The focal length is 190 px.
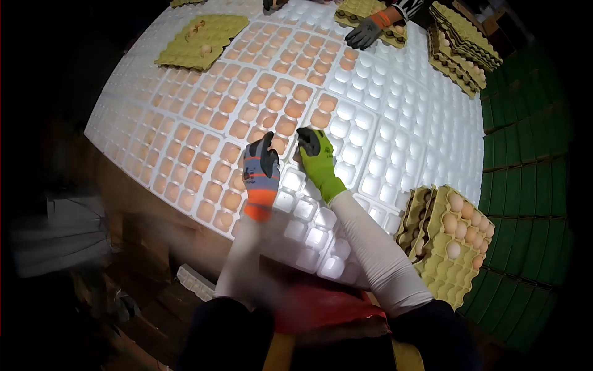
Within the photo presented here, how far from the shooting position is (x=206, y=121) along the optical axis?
50.0cm

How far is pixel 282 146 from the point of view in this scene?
0.504m

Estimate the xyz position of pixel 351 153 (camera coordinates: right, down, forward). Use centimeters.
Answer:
(15.8, -8.5, 49.1)

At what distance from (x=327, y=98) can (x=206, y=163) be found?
1.350ft

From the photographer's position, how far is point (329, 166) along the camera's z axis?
396mm

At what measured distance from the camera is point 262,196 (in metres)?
0.385

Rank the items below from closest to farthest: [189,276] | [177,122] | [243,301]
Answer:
[243,301]
[177,122]
[189,276]

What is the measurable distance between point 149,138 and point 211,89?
10.24 inches

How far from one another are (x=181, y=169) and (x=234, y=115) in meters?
0.224

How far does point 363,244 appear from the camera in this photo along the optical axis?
1.034ft

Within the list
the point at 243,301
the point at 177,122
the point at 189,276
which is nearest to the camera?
the point at 243,301

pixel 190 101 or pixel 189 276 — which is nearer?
pixel 190 101

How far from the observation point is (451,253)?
0.968 ft

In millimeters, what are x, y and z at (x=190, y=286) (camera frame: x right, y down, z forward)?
(-606, 597, 887)

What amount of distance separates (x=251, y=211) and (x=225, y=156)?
21.7 centimetres

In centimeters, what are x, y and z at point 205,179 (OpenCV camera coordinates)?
(-23.3, -1.6, 47.2)

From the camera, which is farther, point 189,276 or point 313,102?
point 189,276

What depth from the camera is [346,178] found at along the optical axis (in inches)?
19.02

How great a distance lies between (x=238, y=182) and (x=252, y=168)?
15.1 centimetres

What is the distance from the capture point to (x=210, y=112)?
497 mm

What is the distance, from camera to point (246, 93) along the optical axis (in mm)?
489

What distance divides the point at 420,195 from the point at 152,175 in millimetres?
771
